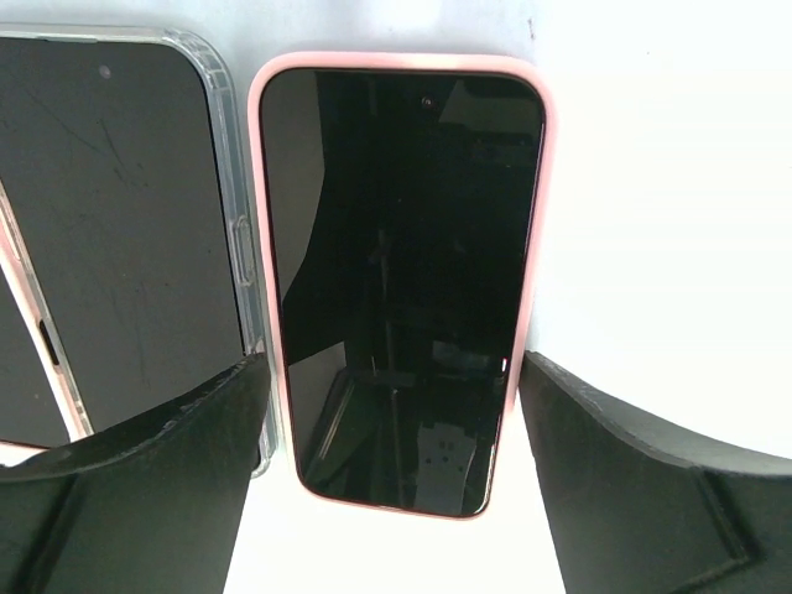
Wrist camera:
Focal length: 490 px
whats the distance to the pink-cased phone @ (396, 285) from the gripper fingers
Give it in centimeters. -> 2.8 cm
